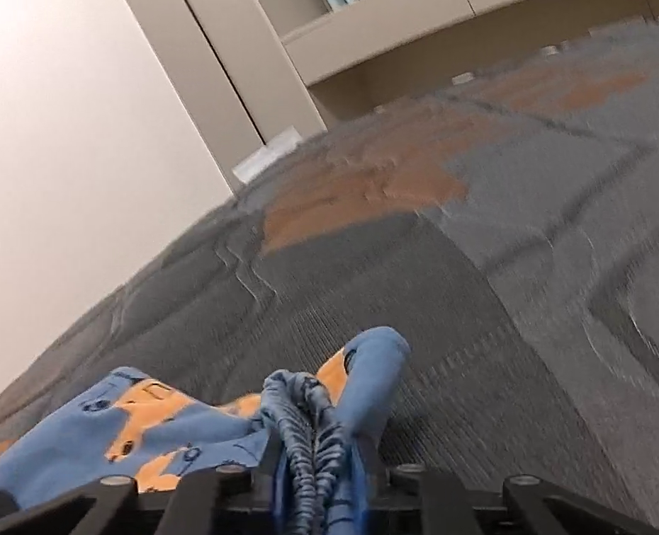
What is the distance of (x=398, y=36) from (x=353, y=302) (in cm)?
163.9

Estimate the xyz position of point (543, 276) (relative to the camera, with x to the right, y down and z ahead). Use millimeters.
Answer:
(124, 3, 289)

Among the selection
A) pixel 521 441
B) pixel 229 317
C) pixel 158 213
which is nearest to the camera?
pixel 521 441

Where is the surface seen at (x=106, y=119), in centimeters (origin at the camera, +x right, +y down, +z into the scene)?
(-88.0, -60.8, 190.7)

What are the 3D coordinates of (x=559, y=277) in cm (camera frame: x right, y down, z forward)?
(13.2, 0.3, 28.1)

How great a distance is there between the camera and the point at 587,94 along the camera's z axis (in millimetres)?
620

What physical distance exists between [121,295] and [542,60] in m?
0.969

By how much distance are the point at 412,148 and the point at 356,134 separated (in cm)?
37.9

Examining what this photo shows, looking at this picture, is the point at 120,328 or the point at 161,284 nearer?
the point at 120,328

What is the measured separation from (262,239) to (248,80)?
160.3 cm

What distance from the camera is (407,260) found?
40.1cm

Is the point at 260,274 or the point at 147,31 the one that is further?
the point at 147,31

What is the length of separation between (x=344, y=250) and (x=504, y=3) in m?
1.494

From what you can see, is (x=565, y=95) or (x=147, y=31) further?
(x=147, y=31)

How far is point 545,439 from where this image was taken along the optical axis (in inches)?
7.04

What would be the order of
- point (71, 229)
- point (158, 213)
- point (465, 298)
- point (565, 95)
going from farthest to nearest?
point (158, 213) → point (71, 229) → point (565, 95) → point (465, 298)

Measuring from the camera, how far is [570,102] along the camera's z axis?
623mm

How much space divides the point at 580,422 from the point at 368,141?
33.30 inches

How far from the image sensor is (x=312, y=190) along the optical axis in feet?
2.603

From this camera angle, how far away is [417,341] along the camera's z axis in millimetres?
291

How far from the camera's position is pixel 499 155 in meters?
0.540

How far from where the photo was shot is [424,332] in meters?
0.296

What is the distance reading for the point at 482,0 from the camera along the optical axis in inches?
61.70
